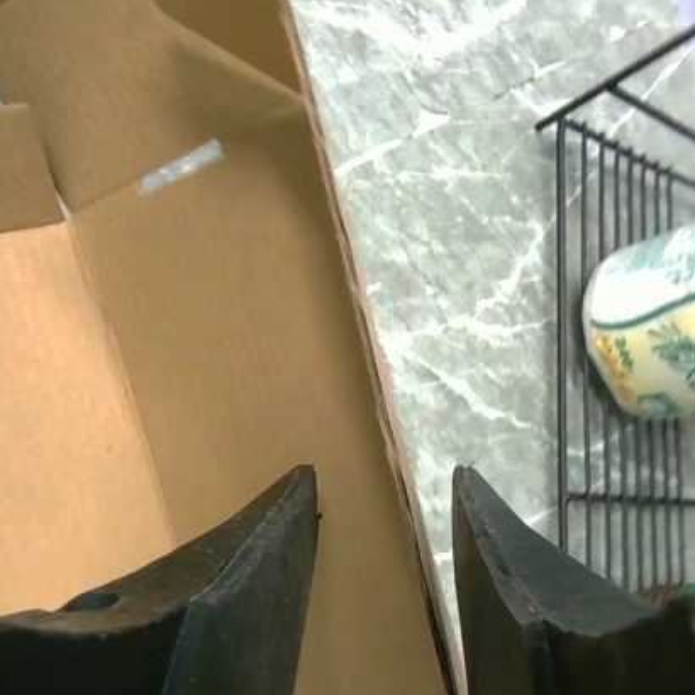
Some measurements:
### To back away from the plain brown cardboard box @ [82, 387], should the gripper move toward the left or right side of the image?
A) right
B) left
A

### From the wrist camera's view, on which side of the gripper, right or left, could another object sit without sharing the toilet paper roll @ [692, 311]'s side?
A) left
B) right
A

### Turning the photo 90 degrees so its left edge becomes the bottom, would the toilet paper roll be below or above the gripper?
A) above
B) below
A

